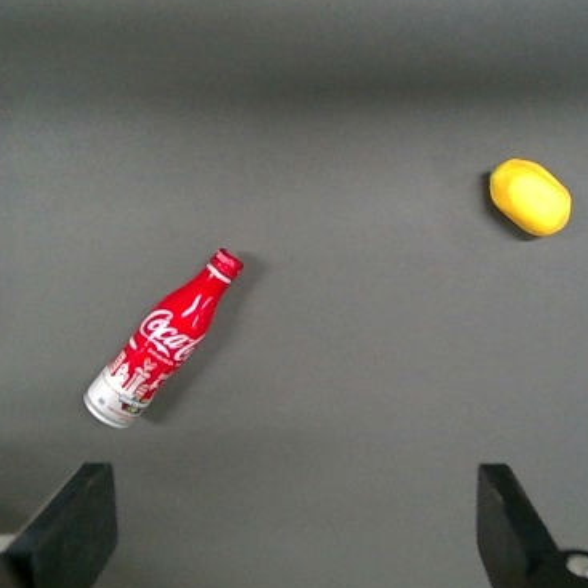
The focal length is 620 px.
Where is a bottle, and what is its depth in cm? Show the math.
Position in the image: (161, 340)
Endpoints: (100, 419), (232, 256)
Size in the image = sqrt((232 - 100)^2 + (419 - 256)^2) = 210 px
True size: about 19.3 cm
Depth = focal length * true size / size in the image = 620 * 19.3 / 210 = 57.0 cm
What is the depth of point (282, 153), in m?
0.596
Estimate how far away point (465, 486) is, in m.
0.621
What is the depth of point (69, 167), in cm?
59.3
